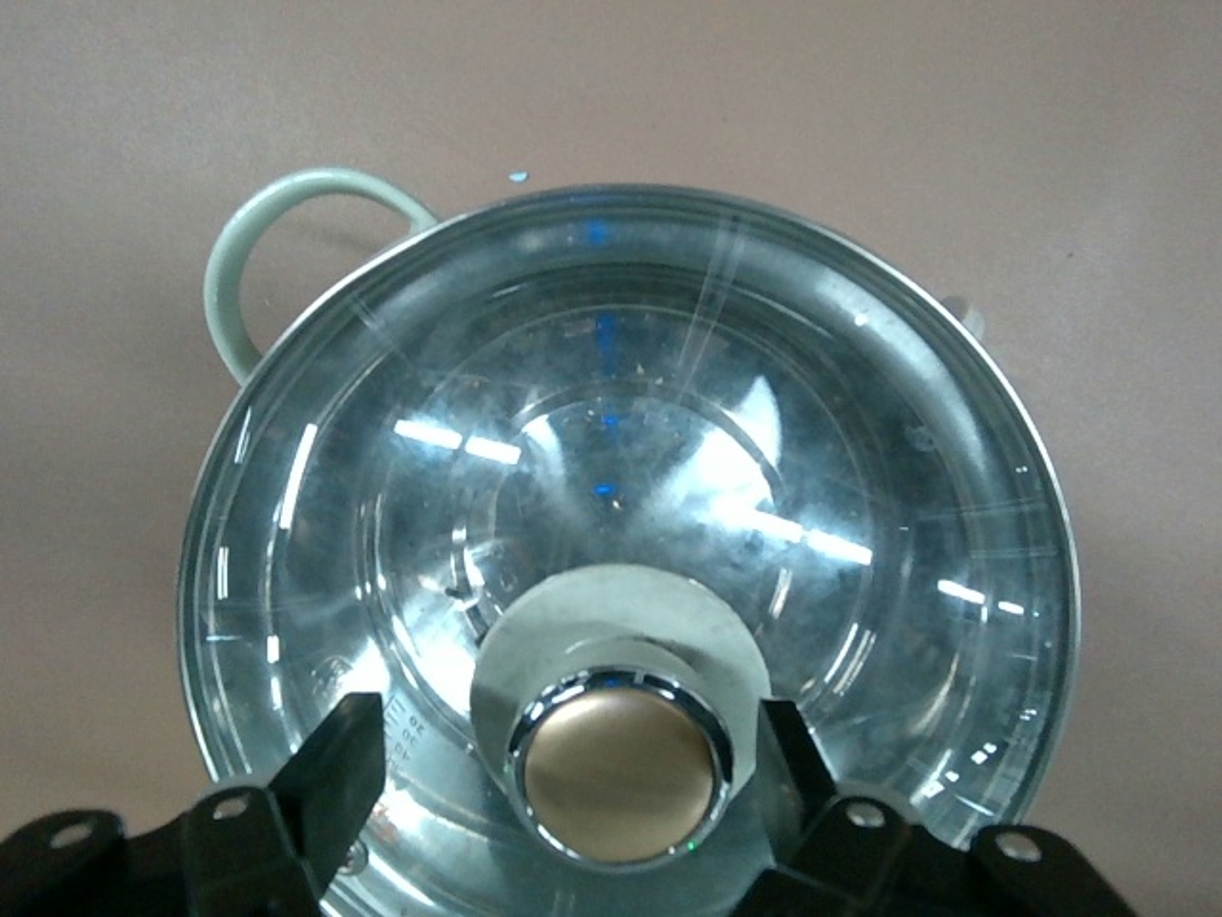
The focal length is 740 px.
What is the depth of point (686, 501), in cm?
30.4
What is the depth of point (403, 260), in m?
0.178
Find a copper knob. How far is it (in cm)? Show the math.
Pixel: (621, 767)
Edge pixels: (553, 709), (684, 840)
Size in pixels = √((684 − 553)² + (840 − 709)²) = 185 px
Real size ≈ 3.6 cm
Distance = focal length × real size ÷ size in pixels = 740 × 3.6 ÷ 185 = 14.4 cm
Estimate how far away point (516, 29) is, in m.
0.298
